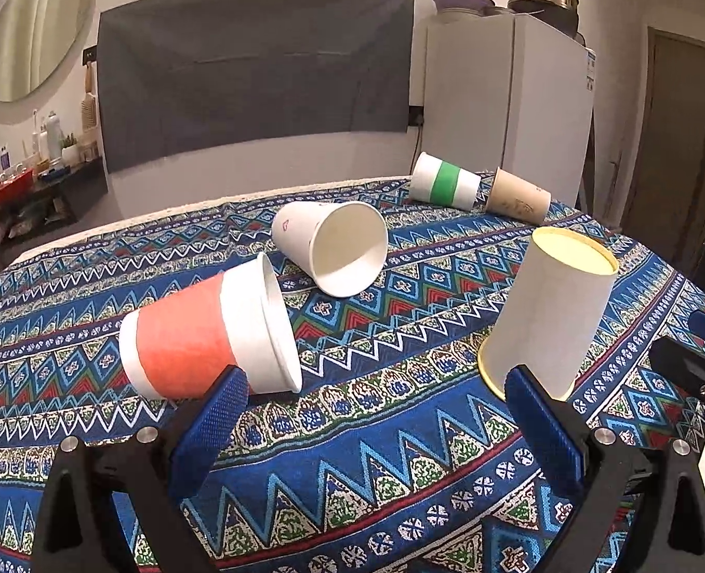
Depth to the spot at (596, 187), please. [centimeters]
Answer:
167.5
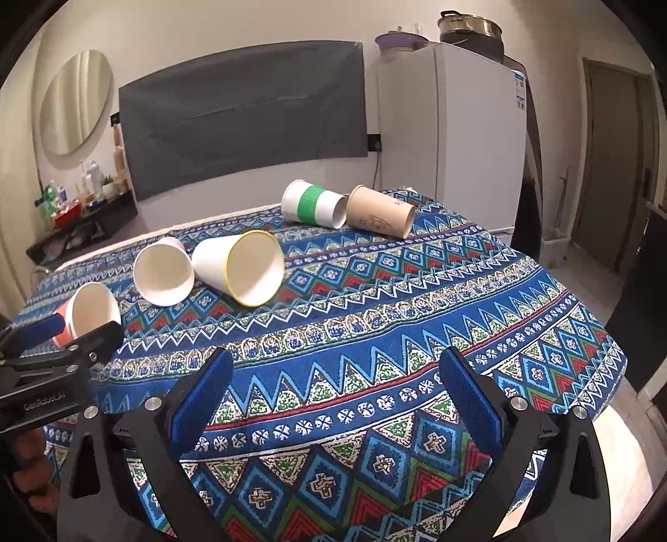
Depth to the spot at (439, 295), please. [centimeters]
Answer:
24.8
